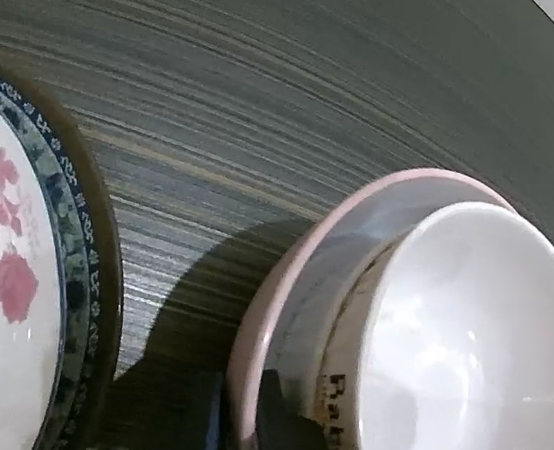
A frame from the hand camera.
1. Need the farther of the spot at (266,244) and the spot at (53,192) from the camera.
the spot at (266,244)
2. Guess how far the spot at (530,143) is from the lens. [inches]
12.1 inches
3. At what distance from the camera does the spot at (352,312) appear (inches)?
4.1 inches
